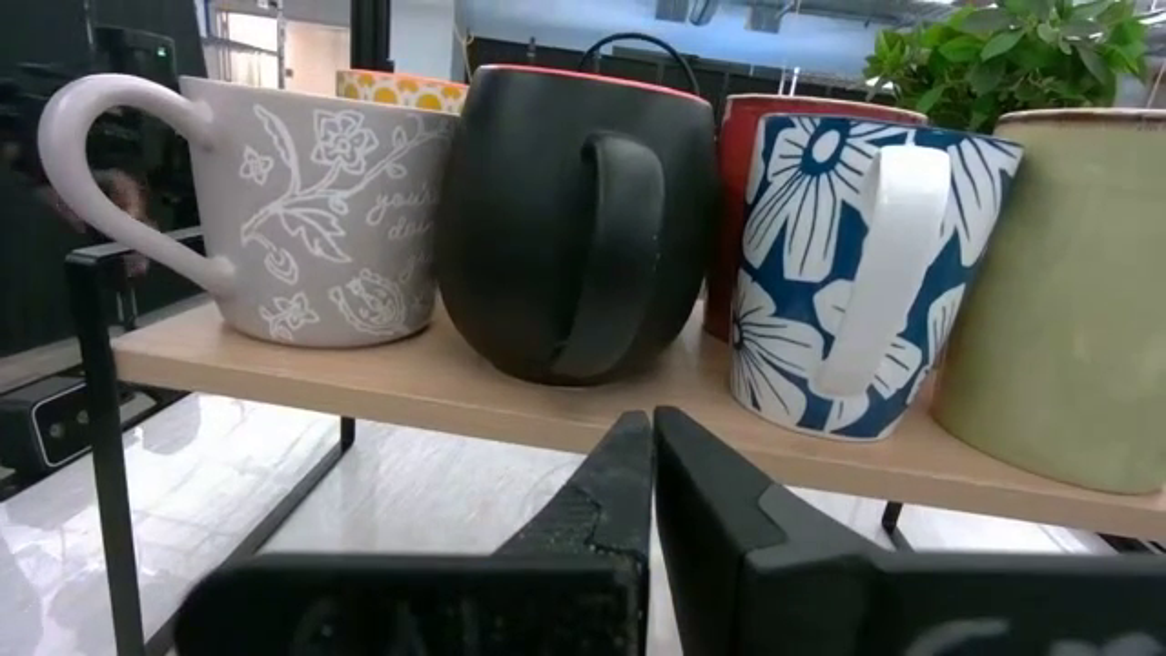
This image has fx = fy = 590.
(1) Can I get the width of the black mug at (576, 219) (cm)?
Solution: 9.4 cm
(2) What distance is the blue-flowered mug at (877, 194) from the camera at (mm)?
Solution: 153 mm
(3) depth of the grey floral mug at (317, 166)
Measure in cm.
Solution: 18.7 cm
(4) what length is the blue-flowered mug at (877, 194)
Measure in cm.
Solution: 10.3 cm
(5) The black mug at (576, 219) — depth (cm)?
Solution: 17.2 cm
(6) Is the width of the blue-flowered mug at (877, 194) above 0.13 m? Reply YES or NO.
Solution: NO
